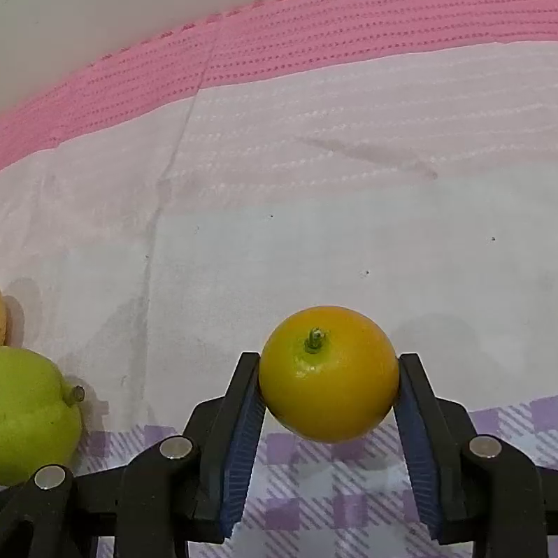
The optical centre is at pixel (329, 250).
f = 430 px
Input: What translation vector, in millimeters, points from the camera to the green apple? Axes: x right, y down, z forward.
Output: (-134, 65, 137)
